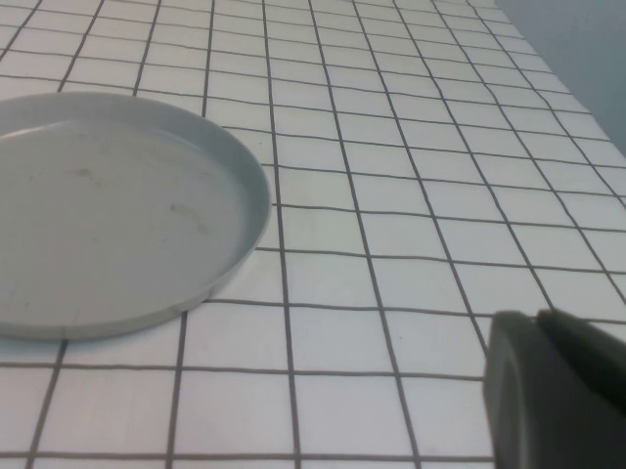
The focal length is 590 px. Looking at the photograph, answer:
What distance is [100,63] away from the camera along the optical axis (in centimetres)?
44.7

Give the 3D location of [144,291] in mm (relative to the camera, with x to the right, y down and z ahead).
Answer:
(-79, 21, 281)

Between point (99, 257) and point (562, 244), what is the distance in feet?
0.878

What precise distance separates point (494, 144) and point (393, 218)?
0.137 metres

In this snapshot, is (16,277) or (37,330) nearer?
(37,330)

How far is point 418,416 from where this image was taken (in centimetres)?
25.6

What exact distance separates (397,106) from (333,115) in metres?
0.059

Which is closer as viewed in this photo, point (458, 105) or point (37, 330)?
point (37, 330)

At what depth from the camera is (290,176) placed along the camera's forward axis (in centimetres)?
37.5

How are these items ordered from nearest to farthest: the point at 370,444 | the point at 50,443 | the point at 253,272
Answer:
the point at 50,443, the point at 370,444, the point at 253,272

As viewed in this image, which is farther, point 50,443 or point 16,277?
point 16,277

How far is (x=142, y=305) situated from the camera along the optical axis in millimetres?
274

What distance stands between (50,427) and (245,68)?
0.331 m

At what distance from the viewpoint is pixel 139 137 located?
373 mm

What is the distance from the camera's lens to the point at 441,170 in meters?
0.407

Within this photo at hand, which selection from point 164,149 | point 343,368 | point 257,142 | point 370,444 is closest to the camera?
point 370,444

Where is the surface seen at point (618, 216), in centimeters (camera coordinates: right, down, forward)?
(20.5, -2.1, 39.9)

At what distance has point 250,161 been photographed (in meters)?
0.350

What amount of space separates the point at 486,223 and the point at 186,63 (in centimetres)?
26.3

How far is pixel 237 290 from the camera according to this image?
294 millimetres

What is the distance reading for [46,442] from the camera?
0.729 ft

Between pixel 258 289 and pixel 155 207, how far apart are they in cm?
7.9

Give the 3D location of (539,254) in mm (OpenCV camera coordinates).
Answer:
(135, 4, 354)
